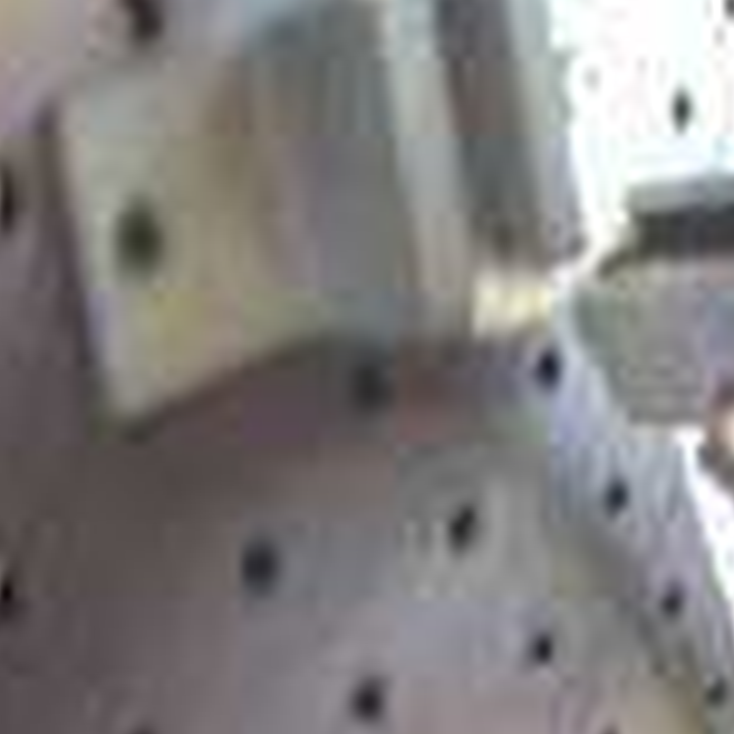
Question: Can you tell how far pixel <729, 671> is from the camera?
Answer: 7.7 inches

Question: Identify the one closer to the camera: pixel <642, 507> or pixel <265, 43>.
Answer: pixel <265, 43>

Question: How much distance separates the camera from pixel <564, 120>?
Answer: 4.6 inches

Question: Estimate the camera's range to pixel <468, 410>.
Answer: 6.0 inches

Question: depth from camera for pixel <333, 545>
Answer: 5.5 inches

Question: How far off is pixel <140, 246> from whoever took this picture?
Answer: 4.9 inches

